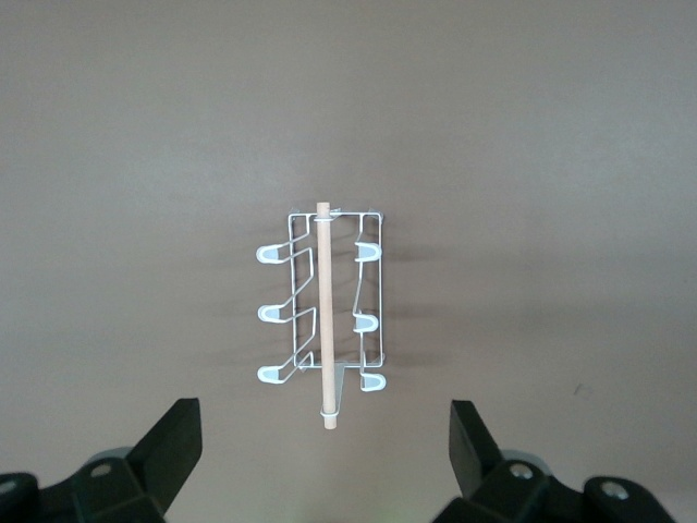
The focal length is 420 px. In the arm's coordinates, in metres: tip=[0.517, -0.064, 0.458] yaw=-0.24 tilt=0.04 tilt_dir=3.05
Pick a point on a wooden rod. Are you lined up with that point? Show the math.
Wooden rod: pixel (322, 207)
Where the gripper would land: (358, 279)
Error right in the picture ≈ -0.030 m
Error up in the picture ≈ 0.096 m
Picture right, in the arm's axes = (cos(yaw), sin(yaw)) = (cos(-0.24), sin(-0.24)) = (0.971, -0.238)
Picture up, in the arm's axes = (-sin(yaw), cos(yaw)) = (0.238, 0.971)
Move = error right * picture right + error up * picture up = -0.030 * (0.971, -0.238) + 0.096 * (0.238, 0.971) = (-0.006, 0.100) m
Target = tip + move = (0.517, -0.064) + (-0.006, 0.100) = (0.511, 0.036) m
Distance to move = sqrt((-0.006)^2 + 0.100^2) = 0.100 m
Lined up (within 0.02 m)? 0.100 >= 0.02, so no
